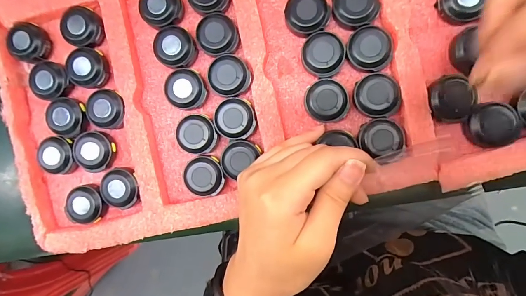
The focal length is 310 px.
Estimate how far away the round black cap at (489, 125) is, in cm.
19.5
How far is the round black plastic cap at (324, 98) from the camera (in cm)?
21.2
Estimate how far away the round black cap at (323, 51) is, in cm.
21.1
